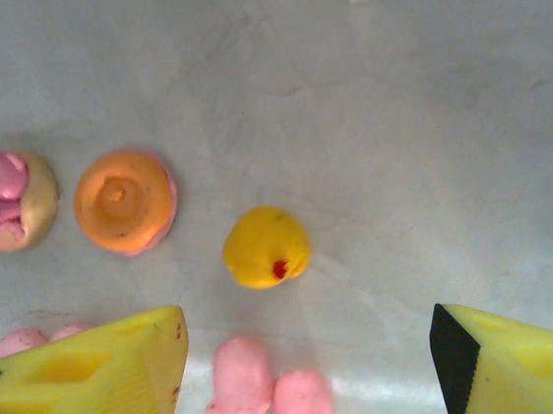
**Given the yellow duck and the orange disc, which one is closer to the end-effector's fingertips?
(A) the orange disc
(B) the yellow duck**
B

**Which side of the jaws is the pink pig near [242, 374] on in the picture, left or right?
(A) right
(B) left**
B

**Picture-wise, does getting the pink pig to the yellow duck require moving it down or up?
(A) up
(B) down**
A

